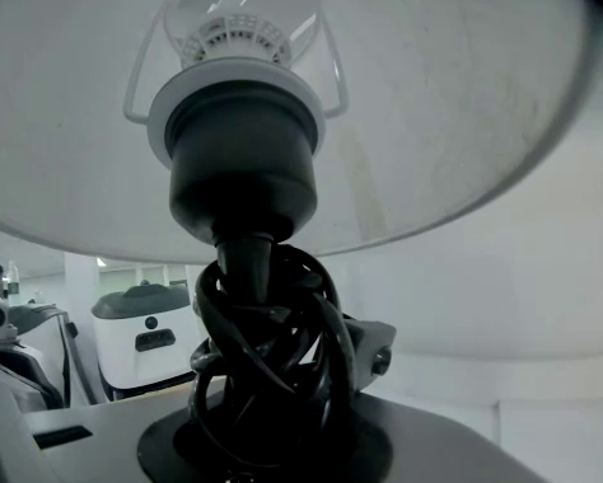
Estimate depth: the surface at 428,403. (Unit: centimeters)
About 24.2 centimeters.
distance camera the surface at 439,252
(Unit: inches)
About 11.2 inches.
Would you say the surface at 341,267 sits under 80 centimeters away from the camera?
Yes.
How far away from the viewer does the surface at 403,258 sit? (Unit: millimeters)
About 325 millimeters.
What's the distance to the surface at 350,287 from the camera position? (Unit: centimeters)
About 39.5 centimeters.
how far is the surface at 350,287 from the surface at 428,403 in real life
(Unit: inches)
About 10.6 inches.
